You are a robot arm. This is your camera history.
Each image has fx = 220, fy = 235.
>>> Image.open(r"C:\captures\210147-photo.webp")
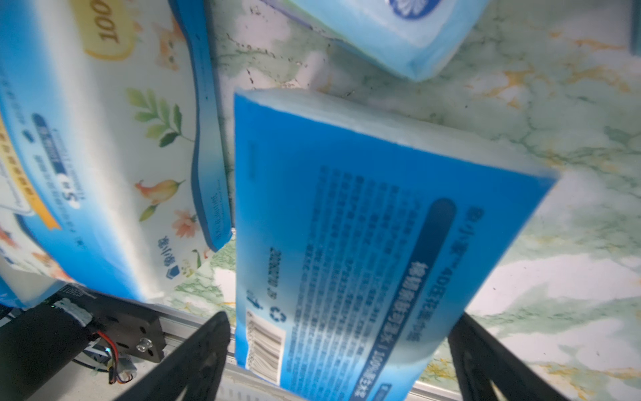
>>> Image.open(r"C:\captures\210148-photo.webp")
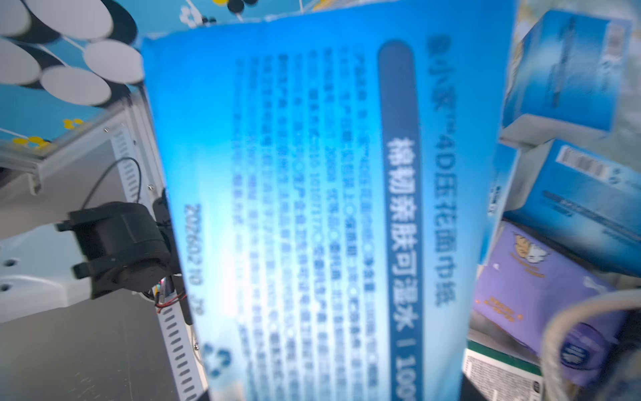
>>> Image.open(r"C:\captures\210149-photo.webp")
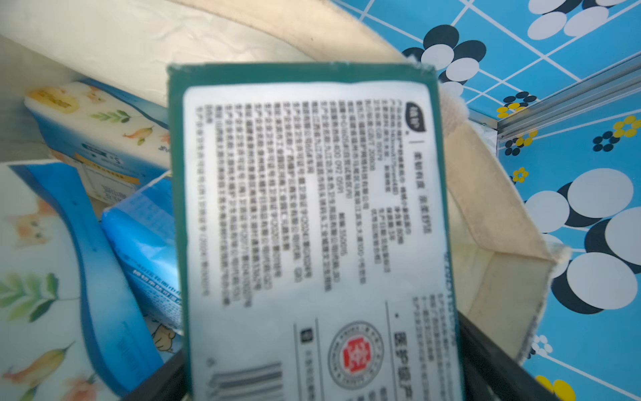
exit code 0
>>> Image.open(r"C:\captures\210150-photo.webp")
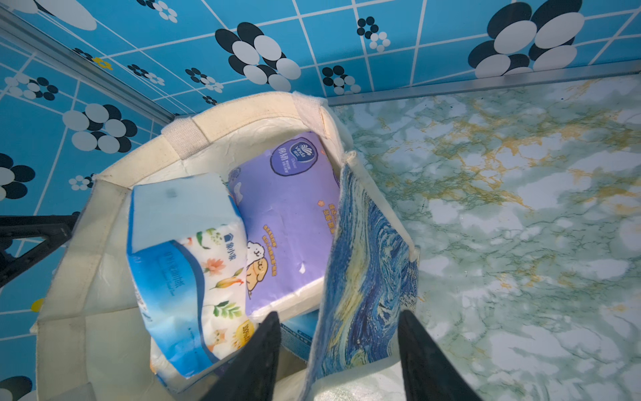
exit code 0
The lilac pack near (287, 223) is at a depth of 16.4 centimeters.
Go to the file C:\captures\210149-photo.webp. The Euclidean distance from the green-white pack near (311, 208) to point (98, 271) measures 14.3 centimeters.
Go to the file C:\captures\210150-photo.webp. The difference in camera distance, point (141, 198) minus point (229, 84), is -39.0 centimeters.
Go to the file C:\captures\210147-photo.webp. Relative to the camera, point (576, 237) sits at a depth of 12.4 centimeters.
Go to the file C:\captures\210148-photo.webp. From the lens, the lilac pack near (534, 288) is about 23.5 centimeters away.
